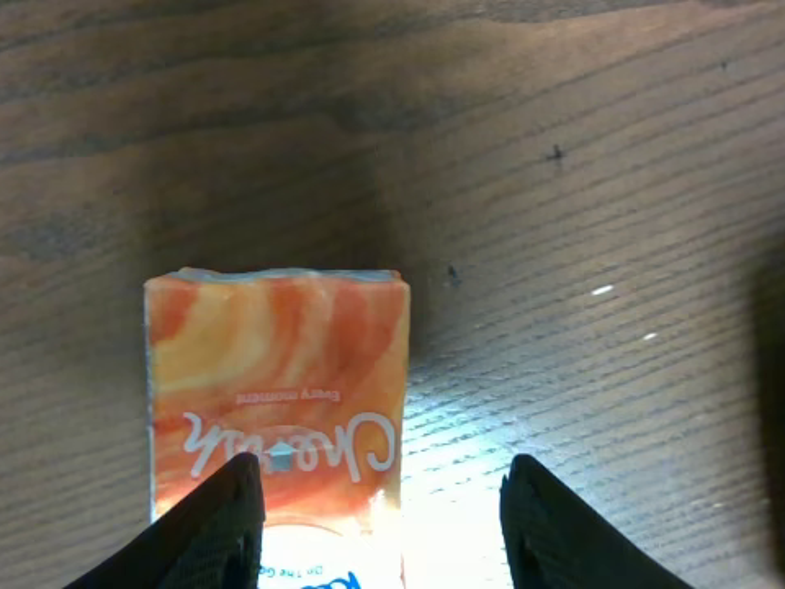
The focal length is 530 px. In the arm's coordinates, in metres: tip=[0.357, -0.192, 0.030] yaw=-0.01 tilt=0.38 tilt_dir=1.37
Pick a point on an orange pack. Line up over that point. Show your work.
Orange pack: at (278, 342)
Where the gripper would land: (371, 473)
Gap right in the picture ~ -0.017 m
Gap up in the picture ~ 0.025 m
Picture right, in the arm's axes = (cos(yaw), sin(yaw)) = (cos(-0.01), sin(-0.01)) = (1.000, -0.010)
Picture up, in the arm's axes = (-sin(yaw), cos(yaw)) = (0.010, 1.000)
Move = gap right * picture right + gap up * picture up = -0.017 * (1.000, -0.010) + 0.025 * (0.010, 1.000) = (-0.017, 0.025) m
Target = tip + move = (0.357, -0.192) + (-0.017, 0.025) = (0.340, -0.167) m
Distance to move = sqrt((-0.017)**2 + 0.025**2) = 0.030 m
Lined up already (within 0.02 m)? 0.030 >= 0.02, so no
